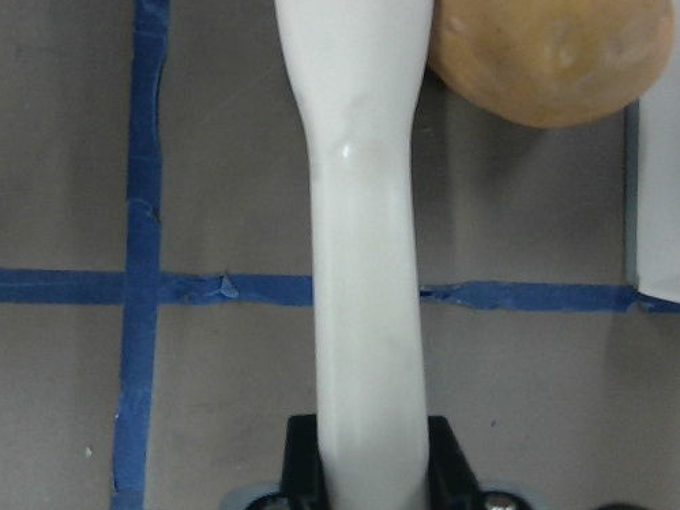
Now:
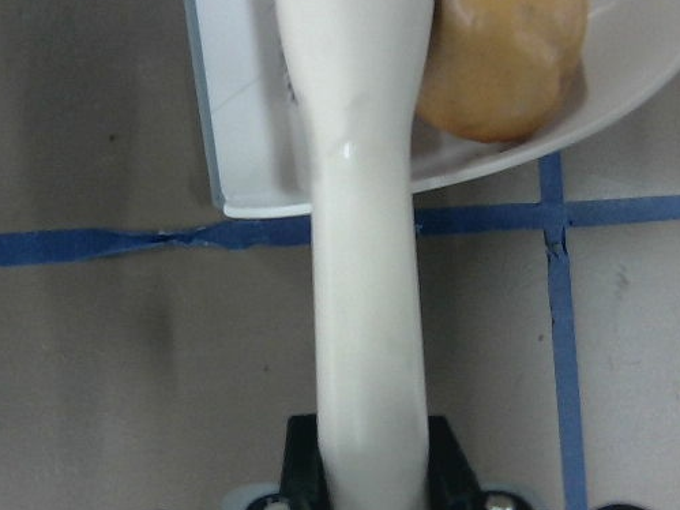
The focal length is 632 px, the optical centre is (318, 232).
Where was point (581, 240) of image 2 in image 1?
out of view
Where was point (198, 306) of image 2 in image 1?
[444, 361]
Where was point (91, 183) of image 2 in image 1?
hidden
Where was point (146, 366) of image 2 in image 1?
hidden
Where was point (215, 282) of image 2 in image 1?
[462, 341]
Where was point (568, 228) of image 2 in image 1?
out of view
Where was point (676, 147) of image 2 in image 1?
out of view
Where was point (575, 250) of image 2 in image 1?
out of view
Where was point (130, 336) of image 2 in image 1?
hidden
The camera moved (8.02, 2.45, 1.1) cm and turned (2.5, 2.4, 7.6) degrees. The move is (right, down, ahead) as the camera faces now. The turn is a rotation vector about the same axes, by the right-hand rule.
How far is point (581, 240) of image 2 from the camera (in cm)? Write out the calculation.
In image 1: out of view, so can't triangulate
Estimated depth ≈ 24.7 cm
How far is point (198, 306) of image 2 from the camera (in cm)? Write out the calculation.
In image 1: (444, 361)
Lens distortion: small
Without the rotation = (444, 361) rotated by (-2.5, -2.4, -7.6) degrees = (436, 373)
Parallax in x = 436 − 198 = 238 px
Pixels from centre = 436 − 318 = 118 px
Depth = (focal length × move right − pixels from centre × move ahead) / parallax = (632 × 8.02 − 118 × 1.1) / 238 = (5068.64 − 129.8) / 238 = 4938.84 / 238 = 20.8 cm
